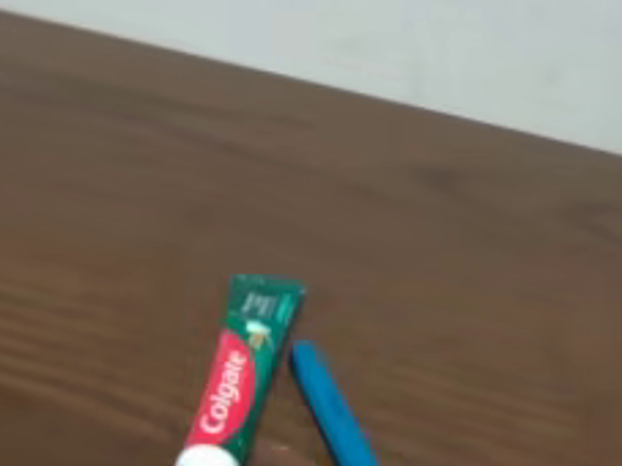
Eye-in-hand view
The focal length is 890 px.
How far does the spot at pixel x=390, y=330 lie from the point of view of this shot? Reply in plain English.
Close to 403mm.
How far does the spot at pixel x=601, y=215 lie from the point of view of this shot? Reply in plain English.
Close to 521mm.
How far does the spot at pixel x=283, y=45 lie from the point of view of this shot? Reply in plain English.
Close to 622mm.
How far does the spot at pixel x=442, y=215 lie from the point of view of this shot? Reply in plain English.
Close to 497mm.
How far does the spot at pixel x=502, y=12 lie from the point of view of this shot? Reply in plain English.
Close to 570mm.
